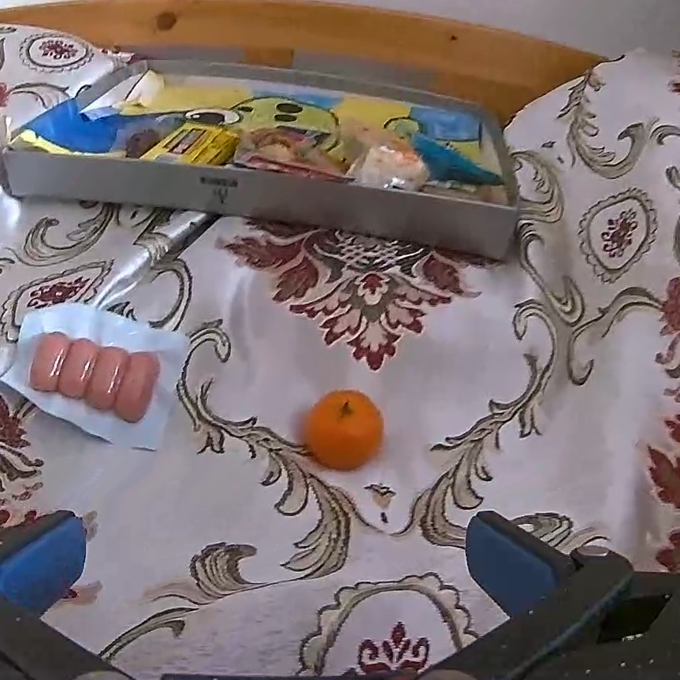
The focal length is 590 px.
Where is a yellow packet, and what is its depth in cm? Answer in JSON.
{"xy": [191, 146], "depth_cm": 40.9}
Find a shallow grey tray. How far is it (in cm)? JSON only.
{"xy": [254, 198], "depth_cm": 35.2}
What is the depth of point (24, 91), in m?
0.42
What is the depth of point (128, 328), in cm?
29.9
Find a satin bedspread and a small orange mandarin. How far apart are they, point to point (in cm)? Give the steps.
Satin bedspread: at (191, 304), depth ≈ 31.7 cm
Small orange mandarin: at (343, 429), depth ≈ 26.3 cm
Gap across the image ≈ 9.9 cm
Depth gap = 31.7 - 26.3 = 5.4 cm
Total distance = √(gap across the image² + depth gap²) = √(9.9² + 5.4²) = 11.3 cm
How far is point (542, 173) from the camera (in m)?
0.38
